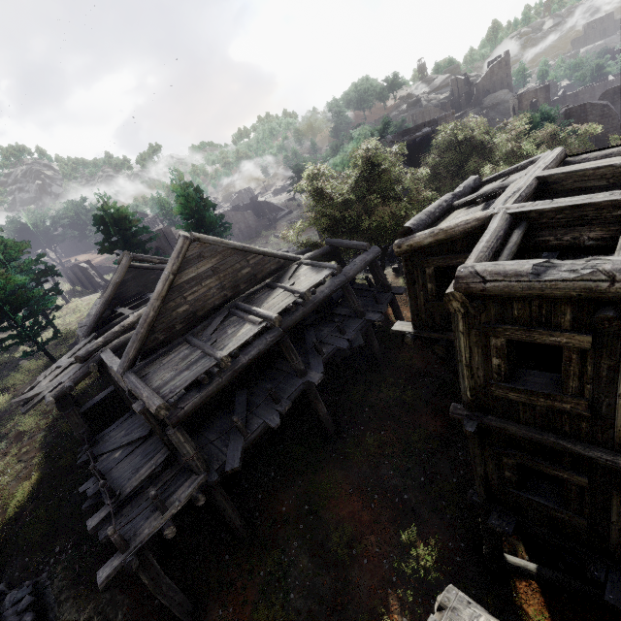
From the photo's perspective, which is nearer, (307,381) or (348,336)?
(307,381)

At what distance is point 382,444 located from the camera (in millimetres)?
12000

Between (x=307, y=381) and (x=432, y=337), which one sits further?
(x=307, y=381)

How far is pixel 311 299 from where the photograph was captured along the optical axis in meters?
12.4

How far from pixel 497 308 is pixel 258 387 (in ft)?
31.3

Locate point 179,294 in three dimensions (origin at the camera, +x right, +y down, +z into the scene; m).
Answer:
(-4.75, -0.58, 11.21)

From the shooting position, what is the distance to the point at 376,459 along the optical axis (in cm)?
1161

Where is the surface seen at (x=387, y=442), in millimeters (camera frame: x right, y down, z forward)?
(2983, 5122, 12008)

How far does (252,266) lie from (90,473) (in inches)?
472

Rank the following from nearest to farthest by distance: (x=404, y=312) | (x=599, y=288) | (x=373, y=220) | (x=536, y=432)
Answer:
(x=599, y=288)
(x=536, y=432)
(x=373, y=220)
(x=404, y=312)

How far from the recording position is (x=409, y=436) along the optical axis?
12.0m

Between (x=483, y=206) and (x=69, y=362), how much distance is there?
56.7ft

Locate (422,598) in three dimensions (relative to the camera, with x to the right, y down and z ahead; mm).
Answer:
(3031, 7782, 8398)

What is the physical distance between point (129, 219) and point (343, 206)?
26203 millimetres

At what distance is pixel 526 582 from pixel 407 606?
127 inches

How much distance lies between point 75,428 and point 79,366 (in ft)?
8.33

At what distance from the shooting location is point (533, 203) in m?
5.73

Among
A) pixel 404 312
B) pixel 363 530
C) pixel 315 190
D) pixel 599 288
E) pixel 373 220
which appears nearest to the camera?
pixel 599 288

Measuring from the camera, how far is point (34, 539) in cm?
1220

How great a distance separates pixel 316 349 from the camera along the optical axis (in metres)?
12.6

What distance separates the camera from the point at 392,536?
9648 mm

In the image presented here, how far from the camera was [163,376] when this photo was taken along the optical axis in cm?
973

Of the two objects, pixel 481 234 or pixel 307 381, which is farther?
pixel 307 381
